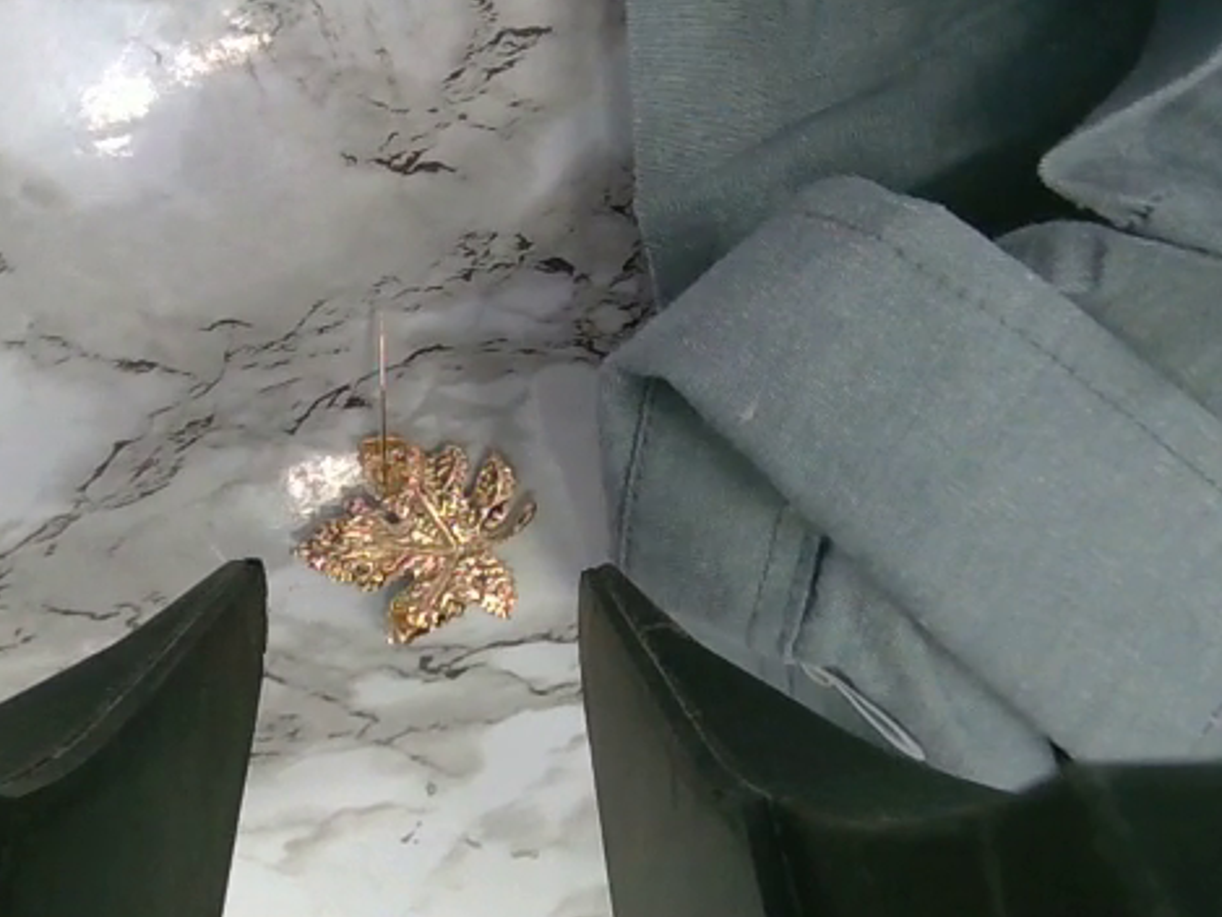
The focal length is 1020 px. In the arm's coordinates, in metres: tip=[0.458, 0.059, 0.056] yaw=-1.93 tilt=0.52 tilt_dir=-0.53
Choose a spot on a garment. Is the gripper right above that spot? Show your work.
Garment: pixel (944, 418)
Going straight down, the gripper lands at: (409, 498)
Gap right in the image ≈ 0.064 m
Gap up in the image ≈ 0.031 m
Image right, in the arm's axes = (cos(yaw), sin(yaw)) = (cos(-1.93), sin(-1.93)) = (-0.352, -0.936)
Image up, in the arm's axes = (-sin(yaw), cos(yaw)) = (0.936, -0.352)
Move = gap right × image right + gap up × image up = 0.064 × (-0.352, -0.936) + 0.031 × (0.936, -0.352) = (0.006, -0.071) m
Goal = tip + move = (0.458, 0.059) + (0.006, -0.071) = (0.464, -0.012) m
Length of the move = √(0.006² + (-0.071)²) = 0.071 m
Lined up (within 0.02 m)? 0.071 ≥ 0.02, so no
